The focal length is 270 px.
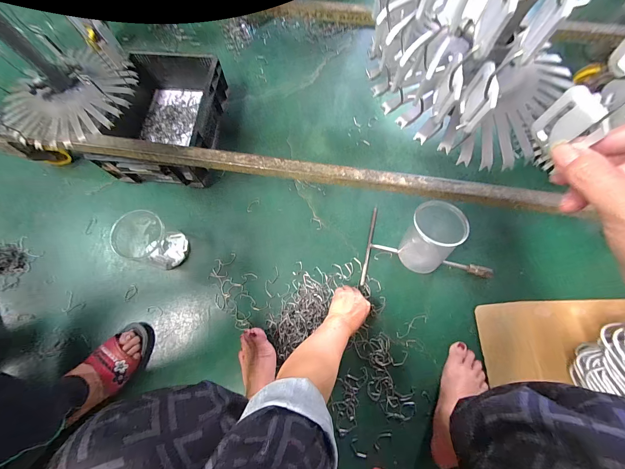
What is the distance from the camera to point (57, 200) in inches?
29.01

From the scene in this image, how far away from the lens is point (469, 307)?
0.61 meters

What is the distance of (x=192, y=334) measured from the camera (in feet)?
1.96

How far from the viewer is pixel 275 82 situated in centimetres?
82.8

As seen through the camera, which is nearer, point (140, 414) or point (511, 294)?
point (140, 414)

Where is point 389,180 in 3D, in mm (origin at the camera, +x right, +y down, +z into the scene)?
(150, -106, 532)

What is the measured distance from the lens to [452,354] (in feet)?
1.86

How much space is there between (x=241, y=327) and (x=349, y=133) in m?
0.56

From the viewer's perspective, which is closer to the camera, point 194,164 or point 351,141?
point 194,164

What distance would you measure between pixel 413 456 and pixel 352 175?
0.55m

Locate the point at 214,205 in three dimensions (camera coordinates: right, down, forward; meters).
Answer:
(-0.249, -0.073, 0.690)

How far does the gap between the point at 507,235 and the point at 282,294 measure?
0.53 metres

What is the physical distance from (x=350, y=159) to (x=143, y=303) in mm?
607

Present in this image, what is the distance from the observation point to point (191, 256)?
0.65 metres

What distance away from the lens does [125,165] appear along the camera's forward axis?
624mm

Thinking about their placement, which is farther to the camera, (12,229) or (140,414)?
(12,229)

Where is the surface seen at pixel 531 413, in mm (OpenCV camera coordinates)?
(189, 154, 234)

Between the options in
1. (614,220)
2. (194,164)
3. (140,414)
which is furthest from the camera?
(194,164)

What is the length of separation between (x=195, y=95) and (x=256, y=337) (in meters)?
0.71

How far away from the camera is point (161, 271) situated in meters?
0.63

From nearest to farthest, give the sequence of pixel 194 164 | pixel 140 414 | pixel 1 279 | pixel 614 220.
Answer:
pixel 614 220 → pixel 140 414 → pixel 194 164 → pixel 1 279

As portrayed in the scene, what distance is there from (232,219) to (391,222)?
1.292 feet

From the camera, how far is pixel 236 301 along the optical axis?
618 mm
